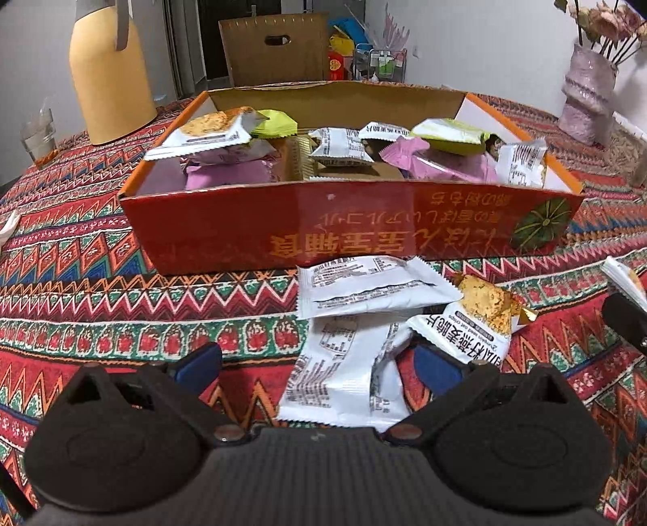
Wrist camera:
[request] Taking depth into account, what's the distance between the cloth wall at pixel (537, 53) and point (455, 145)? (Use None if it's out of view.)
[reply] None
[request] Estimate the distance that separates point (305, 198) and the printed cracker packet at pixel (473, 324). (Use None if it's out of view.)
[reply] 4.2 inches
